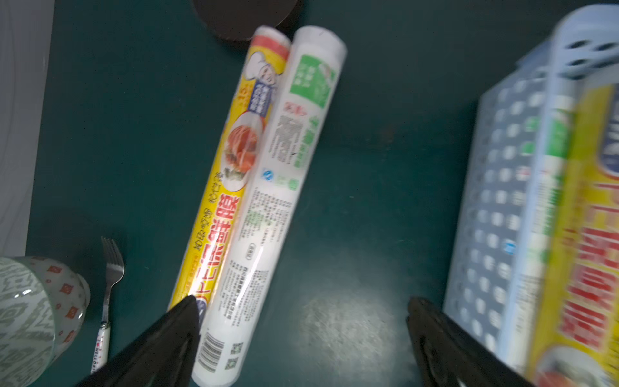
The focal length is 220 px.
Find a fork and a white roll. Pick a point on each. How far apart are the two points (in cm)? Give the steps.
Fork: pixel (110, 284), depth ≈ 24.7 cm
White roll: pixel (278, 200), depth ≈ 17.5 cm
Offset in the image plane ≈ 22.2 cm
Depth offset = 24.7 - 17.5 = 7.2 cm
Total distance = sqrt(offset in the image plane^2 + depth offset^2) = sqrt(22.2^2 + 7.2^2) = 23.3 cm
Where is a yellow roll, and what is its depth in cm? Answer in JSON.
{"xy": [231, 168], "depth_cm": 18.8}
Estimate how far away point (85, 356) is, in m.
0.26
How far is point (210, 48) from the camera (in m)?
0.23
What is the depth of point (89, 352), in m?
0.26
